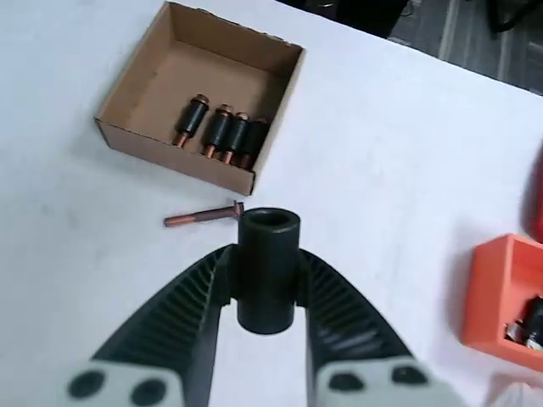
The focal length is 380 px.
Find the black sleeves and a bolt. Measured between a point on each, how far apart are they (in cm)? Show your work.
Black sleeves: pixel (221, 133), depth ≈ 38.1 cm
Bolt: pixel (204, 215), depth ≈ 35.6 cm
Offset across the image ≈ 8.2 cm
Depth offset = 38.1 − 35.6 = 2.5 cm
Distance = √(offset across the image² + depth offset²) = √(8.2² + 2.5²) = 8.6 cm
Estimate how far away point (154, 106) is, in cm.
39.8
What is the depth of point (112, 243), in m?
0.346
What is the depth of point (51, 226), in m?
0.344
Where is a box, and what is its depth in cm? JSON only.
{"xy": [170, 157], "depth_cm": 35.5}
